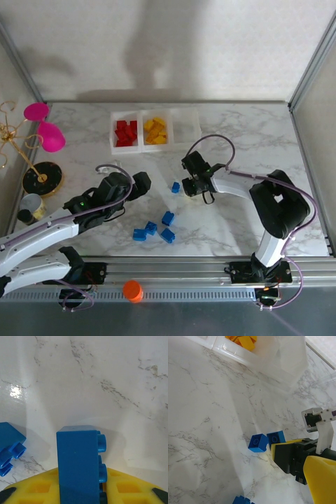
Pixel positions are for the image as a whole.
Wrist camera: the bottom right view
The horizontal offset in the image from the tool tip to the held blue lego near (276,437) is 8.6 centimetres right.
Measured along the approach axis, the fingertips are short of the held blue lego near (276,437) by 16.5 centimetres.
